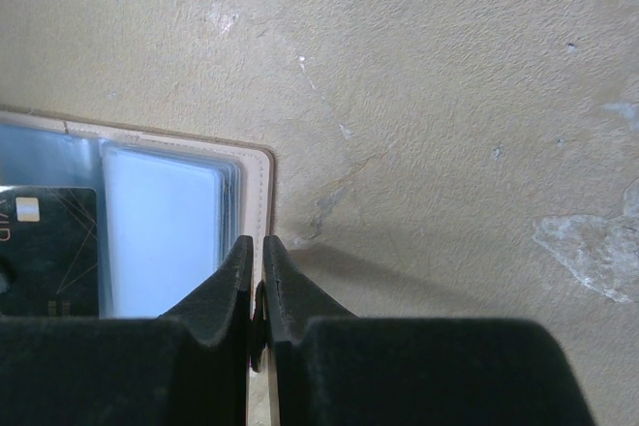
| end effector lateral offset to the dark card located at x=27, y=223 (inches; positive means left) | 4.0 |
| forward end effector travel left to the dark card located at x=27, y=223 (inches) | 1.0 |
